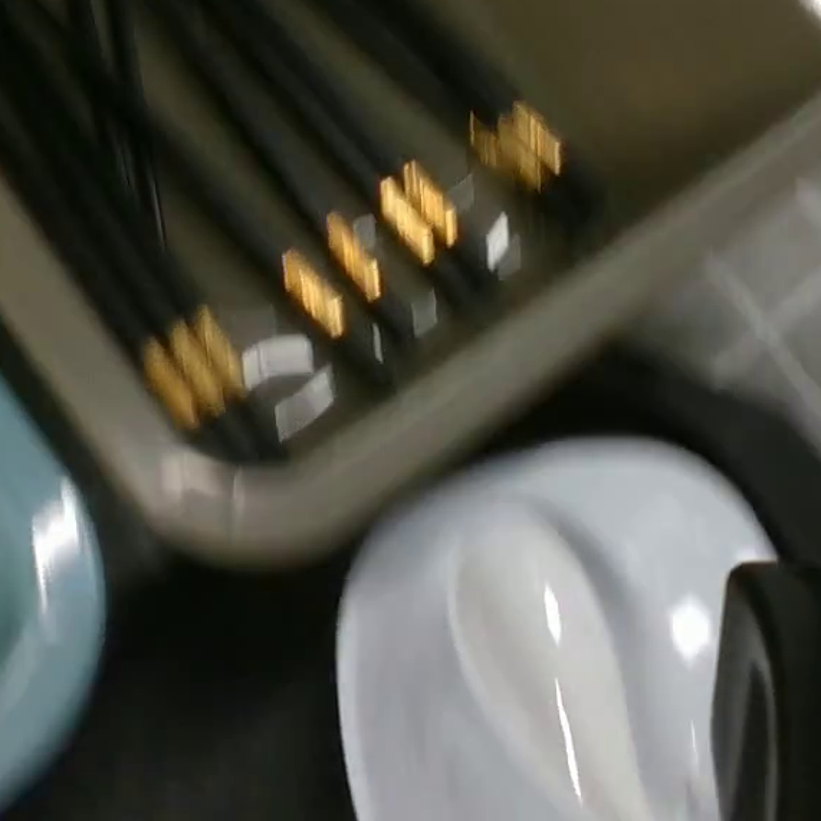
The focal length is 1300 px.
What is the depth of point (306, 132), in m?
0.38
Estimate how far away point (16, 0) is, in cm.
36.5
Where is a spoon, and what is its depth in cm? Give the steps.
Position in the image: (528, 624)
Edges: (476, 699), (618, 655)
Apparent span = √((618 − 476)² + (699 − 655)²) = 149 px
Actual span ≈ 3.8 cm
Distance from the camera = focal length × actual span ÷ apparent span = 1300 × 3.8 ÷ 149 = 33.2 cm
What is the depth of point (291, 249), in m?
0.36
